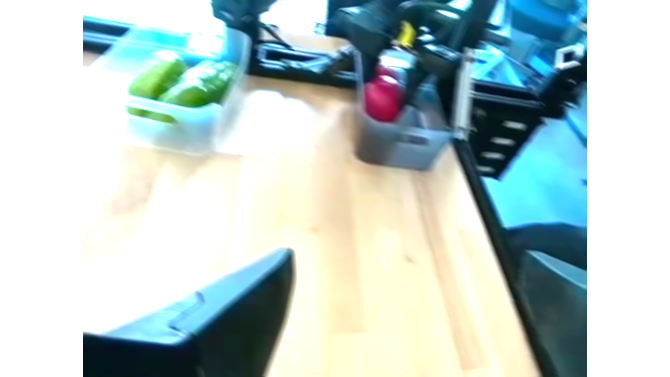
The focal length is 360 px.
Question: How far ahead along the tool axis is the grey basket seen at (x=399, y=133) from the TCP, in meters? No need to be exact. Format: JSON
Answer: {"answer_m": 0.39}

